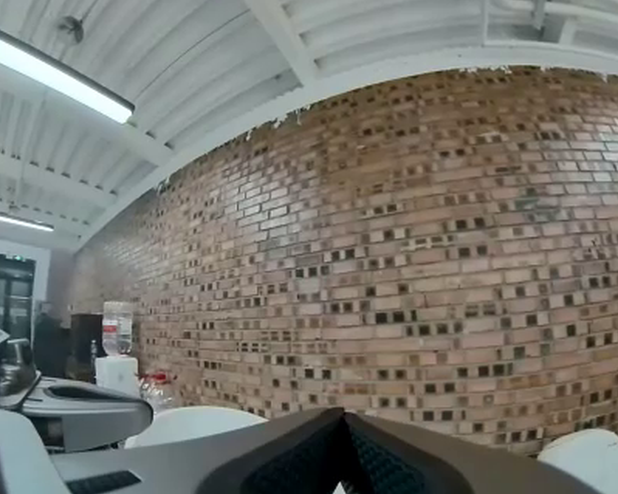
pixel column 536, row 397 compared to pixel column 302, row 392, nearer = Pixel column 536, row 397
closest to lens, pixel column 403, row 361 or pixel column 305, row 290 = Pixel column 403, row 361
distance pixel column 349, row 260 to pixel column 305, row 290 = 26 cm
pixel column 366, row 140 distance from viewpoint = 122 cm
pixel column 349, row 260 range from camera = 108 cm
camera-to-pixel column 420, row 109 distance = 112 cm
